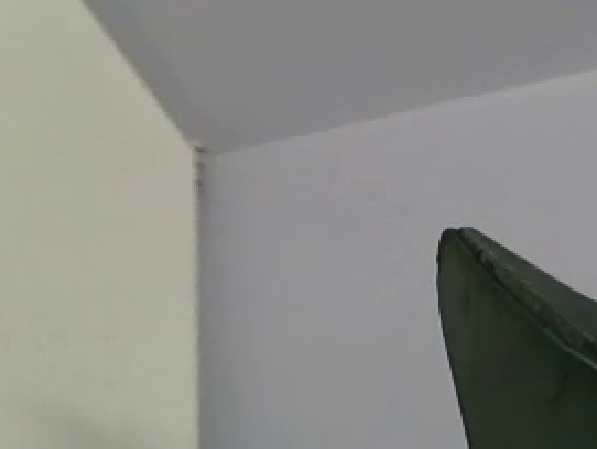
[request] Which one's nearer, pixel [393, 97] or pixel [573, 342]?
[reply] Pixel [573, 342].
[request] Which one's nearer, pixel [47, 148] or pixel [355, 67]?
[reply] Pixel [47, 148].
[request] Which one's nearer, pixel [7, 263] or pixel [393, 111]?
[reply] Pixel [7, 263].
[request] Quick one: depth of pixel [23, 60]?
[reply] ~70.8cm.
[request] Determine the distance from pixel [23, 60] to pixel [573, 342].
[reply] ~68.2cm.
